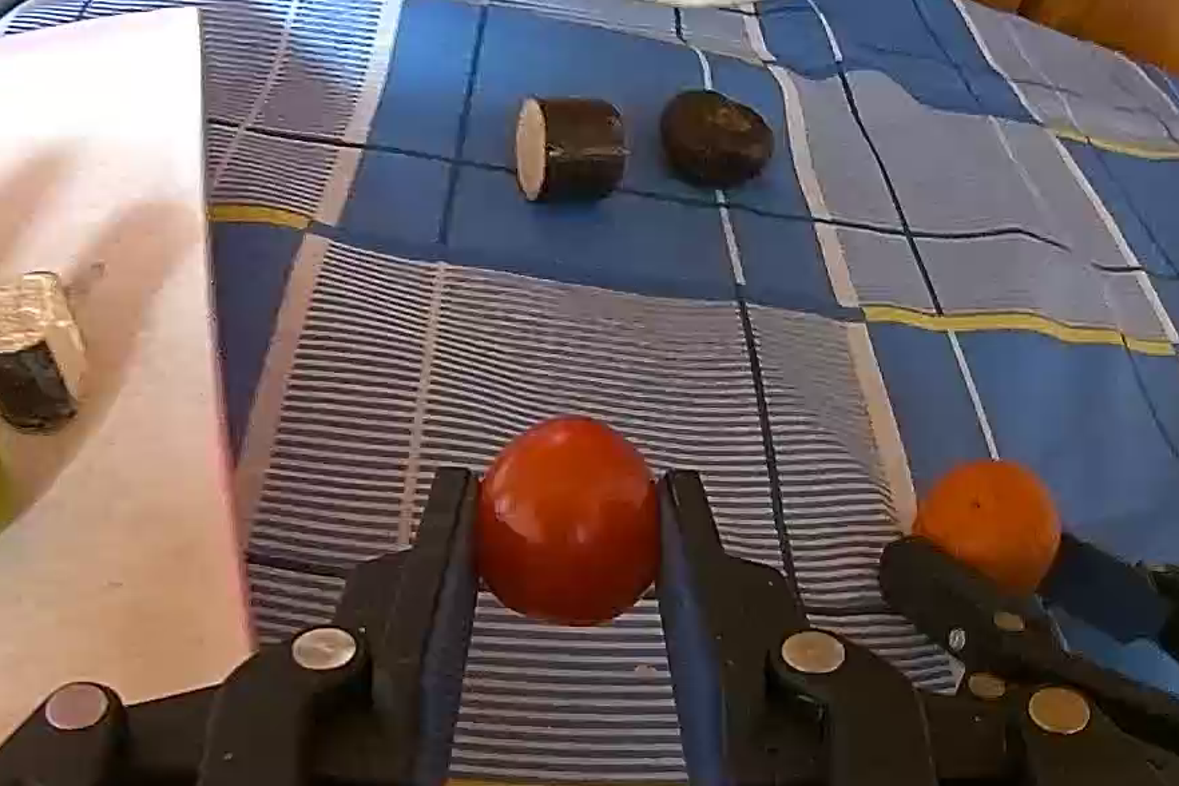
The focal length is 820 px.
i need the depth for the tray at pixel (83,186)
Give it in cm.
23.1 cm.
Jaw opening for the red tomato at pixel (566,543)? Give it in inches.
0.9 in.
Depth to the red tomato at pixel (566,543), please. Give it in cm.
10.3 cm.
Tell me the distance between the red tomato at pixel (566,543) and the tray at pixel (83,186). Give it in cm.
21.0 cm.
